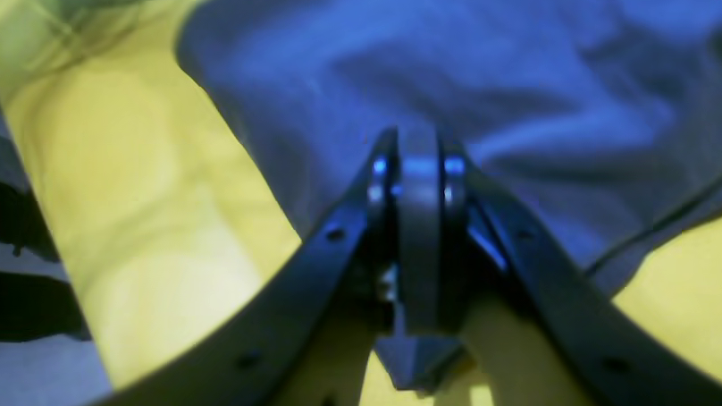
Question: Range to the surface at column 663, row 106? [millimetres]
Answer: Its depth is about 172 mm.

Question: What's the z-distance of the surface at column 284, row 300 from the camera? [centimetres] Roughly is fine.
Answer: That's 7 cm.

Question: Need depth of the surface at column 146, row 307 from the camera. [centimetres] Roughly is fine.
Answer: Maybe 25 cm.

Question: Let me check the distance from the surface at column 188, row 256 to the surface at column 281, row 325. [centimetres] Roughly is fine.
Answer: That's roughly 19 cm.

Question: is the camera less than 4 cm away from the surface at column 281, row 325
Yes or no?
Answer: no

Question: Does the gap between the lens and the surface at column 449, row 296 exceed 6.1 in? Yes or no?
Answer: no

